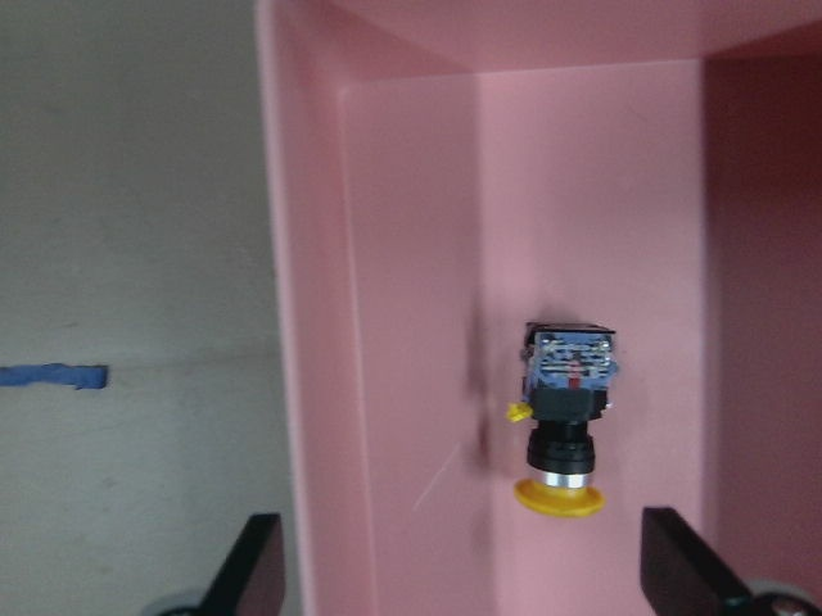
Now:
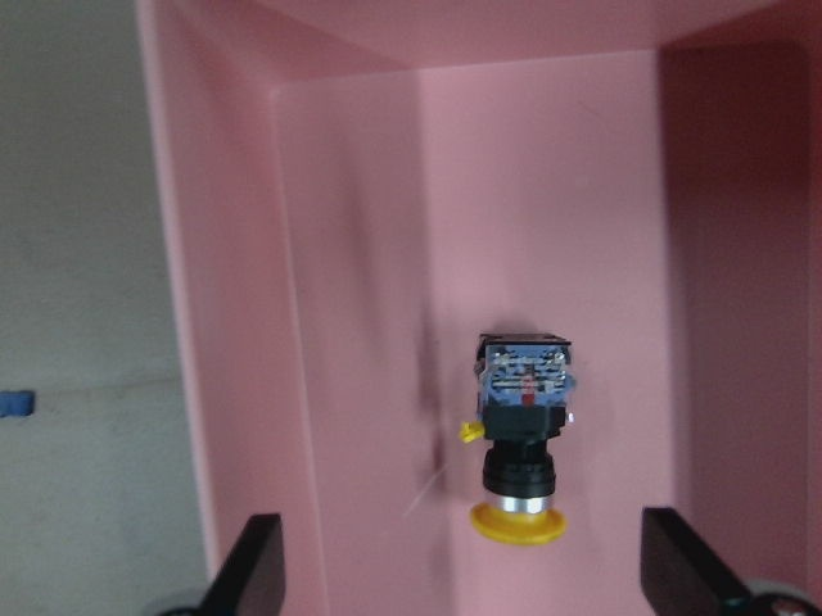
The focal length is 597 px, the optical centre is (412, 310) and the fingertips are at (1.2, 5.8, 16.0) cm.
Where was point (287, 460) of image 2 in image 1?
[347, 434]
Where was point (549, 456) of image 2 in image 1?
[589, 436]
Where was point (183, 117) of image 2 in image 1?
[288, 118]
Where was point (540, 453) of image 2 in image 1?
[582, 433]
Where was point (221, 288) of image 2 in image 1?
[309, 274]
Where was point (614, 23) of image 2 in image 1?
[666, 35]
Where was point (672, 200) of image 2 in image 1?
[711, 202]
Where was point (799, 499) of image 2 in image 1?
out of view
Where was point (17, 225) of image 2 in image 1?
[98, 211]
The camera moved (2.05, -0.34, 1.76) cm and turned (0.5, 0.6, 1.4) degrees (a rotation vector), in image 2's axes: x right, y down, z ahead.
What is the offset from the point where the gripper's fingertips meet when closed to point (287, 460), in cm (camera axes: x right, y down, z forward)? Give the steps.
Same point in image 1: (347, 434)
Lens distortion: small
Without the rotation = (347, 434) rotated by (-0.5, -0.6, -1.4) degrees = (344, 441)
Disparity in x = 344 − 287 = 57 px
Pixels from centre = 344 − 412 = -68 px
Depth = (focal length × move right − pixels from centre × move ahead) ÷ disparity = (597 × 2.05 − (-68) × 1.76) ÷ 57 = (1223.85 − (-119.68)) ÷ 57 = 1343.53 ÷ 57 = 23.6 cm
Right of the camera = (x − centre x) × depth ÷ focal length = (287 − 412) × 23.6 ÷ 597 = -4.9 cm
Down from the camera = (y − centre y) × depth ÷ focal length = (460 − 310) × 23.6 ÷ 597 = 5.9 cm
Offset = (right, down, depth) − fingertips = (-4.9, 5.9, 23.6) − (1.2, 5.8, 16.0) = (-6.1, 0.1, 7.6) cm
Between the fingers? no
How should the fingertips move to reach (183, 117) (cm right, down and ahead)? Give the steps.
Same point in image 1: (288, 118)
Lens distortion: small
Without the rotation = (288, 118) rotated by (-0.5, -0.6, -1.4) degrees = (277, 126)
Disparity in x = 277 − 183 = 94 px
Pixels from centre = 277 − 412 = -135 px
Depth = (focal length × move right − pixels from centre × move ahead) ÷ disparity = (597 × 2.05 − (-135) × 1.76) ÷ 94 = (1223.85 − (-237.6)) ÷ 94 = 1461.45 ÷ 94 = 15.5 cm
Right of the camera = (x − centre x) × depth ÷ focal length = (183 − 412) × 15.5 ÷ 597 = -5.9 cm
Down from the camera = (y − centre y) × depth ÷ focal length = (117 − 310) × 15.5 ÷ 597 = -5.0 cm
Offset = (right, down, depth) − fingertips = (-5.9, -5.0, 15.5) − (1.2, 5.8, 16.0) = (-7.1, -10.8, -0.5) cm
Between the fingers? no
